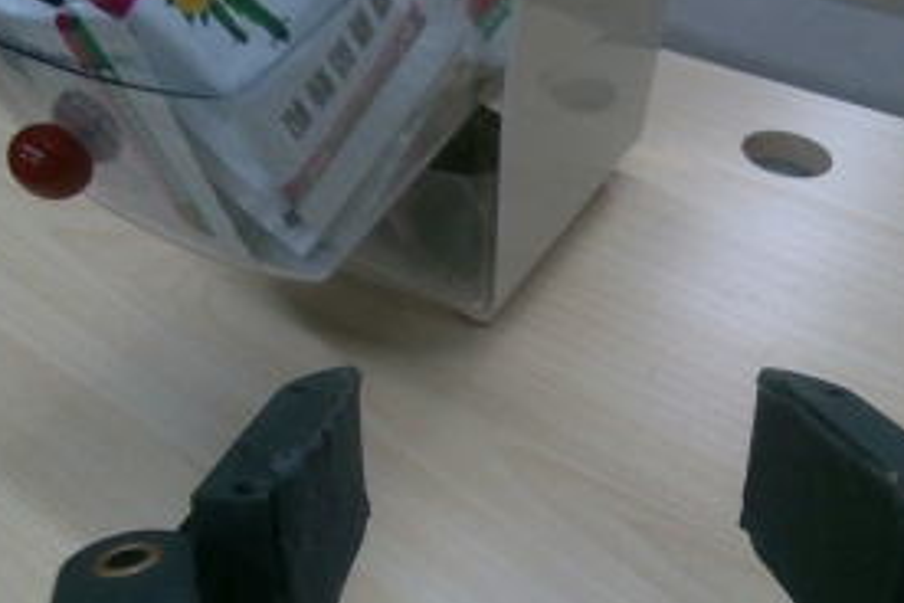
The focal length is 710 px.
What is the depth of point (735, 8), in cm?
201.4
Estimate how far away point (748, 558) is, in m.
0.228
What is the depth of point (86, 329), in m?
0.286
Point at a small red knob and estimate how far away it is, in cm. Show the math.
Location: (50, 158)
Opposite edges: (49, 126), (49, 198)
Size in the image = 198 - 126 = 72 px
Physical size ≈ 1.6 cm
Distance from the camera = focal length * physical size / size in the image = 710 * 1.6 / 72 = 15.8 cm
